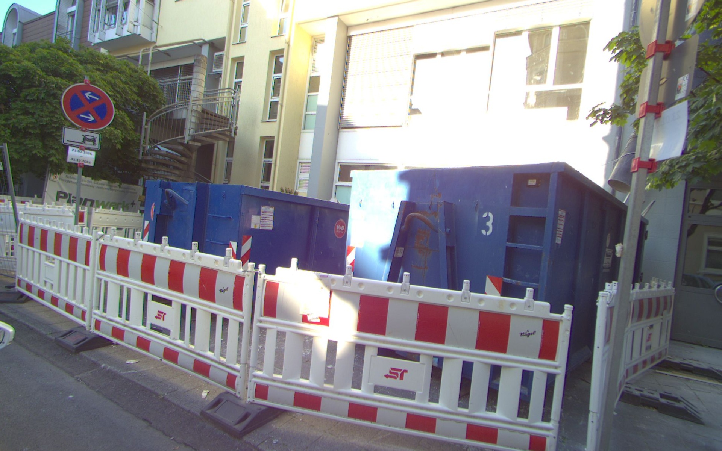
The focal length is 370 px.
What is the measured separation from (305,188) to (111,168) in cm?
665

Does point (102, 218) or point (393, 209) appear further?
point (102, 218)

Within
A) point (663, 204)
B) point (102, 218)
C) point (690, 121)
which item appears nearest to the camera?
point (690, 121)

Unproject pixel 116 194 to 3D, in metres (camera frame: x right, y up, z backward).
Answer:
(-7.41, 1.18, -11.18)

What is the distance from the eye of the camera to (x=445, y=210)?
11.5ft

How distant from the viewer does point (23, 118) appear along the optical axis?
812cm

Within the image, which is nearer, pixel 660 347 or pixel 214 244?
pixel 214 244

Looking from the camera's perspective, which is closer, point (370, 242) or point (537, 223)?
point (537, 223)

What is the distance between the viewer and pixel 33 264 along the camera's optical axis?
183 inches

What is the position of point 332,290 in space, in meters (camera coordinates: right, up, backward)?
(-0.49, -0.86, -6.04)

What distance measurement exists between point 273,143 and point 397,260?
10752 mm

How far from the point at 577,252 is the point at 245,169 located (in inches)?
451

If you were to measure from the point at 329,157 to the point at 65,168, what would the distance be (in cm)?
687

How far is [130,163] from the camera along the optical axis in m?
11.1

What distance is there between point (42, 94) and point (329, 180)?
24.0 ft

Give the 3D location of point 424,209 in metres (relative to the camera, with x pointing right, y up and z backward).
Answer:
(0.64, 0.25, -3.83)

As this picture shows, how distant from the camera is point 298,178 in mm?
13066

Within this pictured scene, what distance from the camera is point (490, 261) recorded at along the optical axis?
3.35 metres

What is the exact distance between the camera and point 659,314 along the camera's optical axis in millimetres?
4825

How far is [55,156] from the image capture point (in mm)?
8594

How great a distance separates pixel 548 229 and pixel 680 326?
6.47 metres

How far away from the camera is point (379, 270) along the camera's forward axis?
4.18 meters

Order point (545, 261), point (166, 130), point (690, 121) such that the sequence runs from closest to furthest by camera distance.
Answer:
point (690, 121), point (545, 261), point (166, 130)
